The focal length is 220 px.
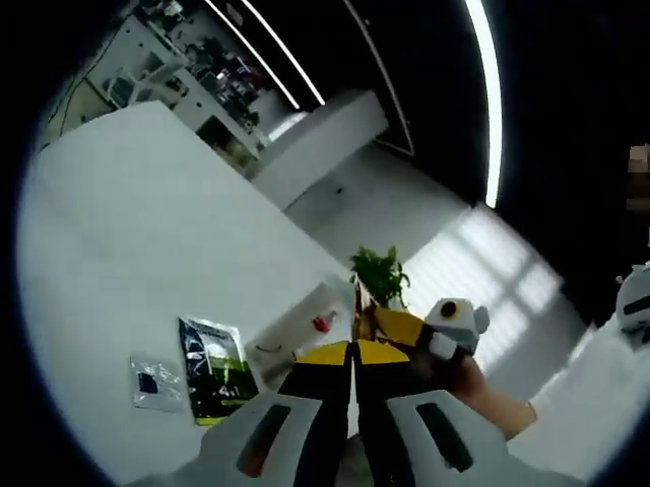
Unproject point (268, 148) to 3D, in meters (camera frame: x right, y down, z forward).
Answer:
(-1.105, -1.444, 2.673)

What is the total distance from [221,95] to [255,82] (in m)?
1.657

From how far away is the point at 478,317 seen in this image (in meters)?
0.244

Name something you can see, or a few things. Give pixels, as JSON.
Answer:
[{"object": "small clear packet", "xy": [155, 383]}]

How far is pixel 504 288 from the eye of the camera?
200.2cm

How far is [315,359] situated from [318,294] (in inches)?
7.45

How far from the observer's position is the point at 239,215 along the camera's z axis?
0.653 metres

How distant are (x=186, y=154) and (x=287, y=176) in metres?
2.342

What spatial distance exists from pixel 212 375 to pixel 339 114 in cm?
295.4

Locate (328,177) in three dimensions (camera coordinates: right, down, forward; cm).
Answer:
(-31.7, -130.4, 367.9)

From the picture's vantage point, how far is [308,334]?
0.320m

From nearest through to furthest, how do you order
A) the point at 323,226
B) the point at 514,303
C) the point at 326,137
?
the point at 514,303 → the point at 326,137 → the point at 323,226

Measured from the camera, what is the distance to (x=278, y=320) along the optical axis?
288 millimetres

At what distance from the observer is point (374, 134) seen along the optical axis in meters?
2.855

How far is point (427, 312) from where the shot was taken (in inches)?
89.12

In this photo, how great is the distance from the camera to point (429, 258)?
2.526 m

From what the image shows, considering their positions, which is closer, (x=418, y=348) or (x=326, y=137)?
(x=418, y=348)

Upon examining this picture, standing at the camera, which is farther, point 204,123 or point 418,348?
point 204,123
